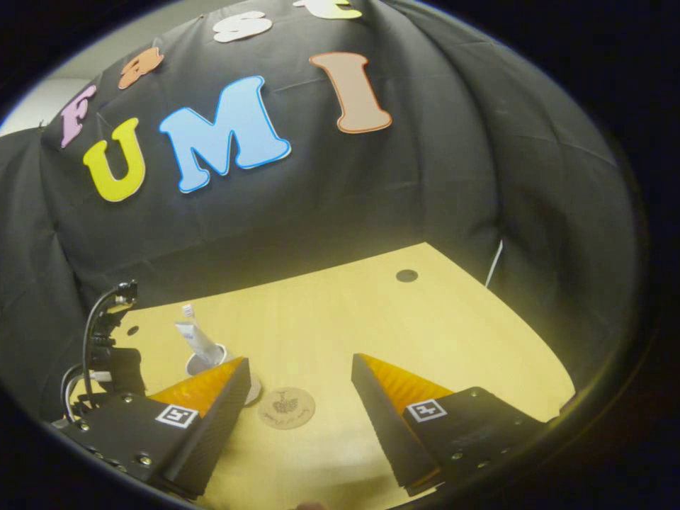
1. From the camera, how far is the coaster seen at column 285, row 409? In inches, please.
The camera is 9.4 inches from the coaster seen at column 285, row 409.
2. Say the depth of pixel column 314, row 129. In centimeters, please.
I'd estimate 48.4 centimeters.
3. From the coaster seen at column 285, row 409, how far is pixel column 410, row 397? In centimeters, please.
The distance is about 24.2 centimeters.
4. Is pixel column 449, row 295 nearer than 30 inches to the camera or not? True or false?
true
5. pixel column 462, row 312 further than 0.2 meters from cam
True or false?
true
